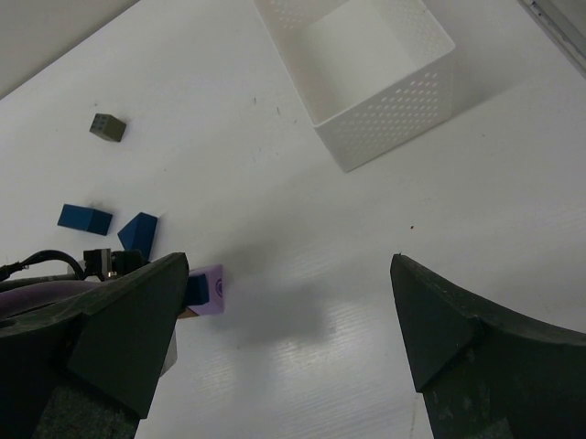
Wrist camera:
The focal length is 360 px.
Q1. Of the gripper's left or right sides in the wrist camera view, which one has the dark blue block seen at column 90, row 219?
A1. left

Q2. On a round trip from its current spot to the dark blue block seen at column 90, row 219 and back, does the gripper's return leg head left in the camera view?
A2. no

